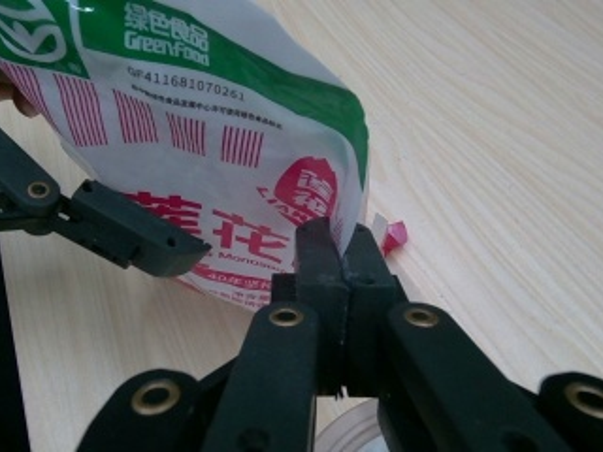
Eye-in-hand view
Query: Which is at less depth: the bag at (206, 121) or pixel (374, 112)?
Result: the bag at (206, 121)
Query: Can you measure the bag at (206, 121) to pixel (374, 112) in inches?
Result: 9.5 inches
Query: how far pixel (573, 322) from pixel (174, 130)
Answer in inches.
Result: 9.4 inches
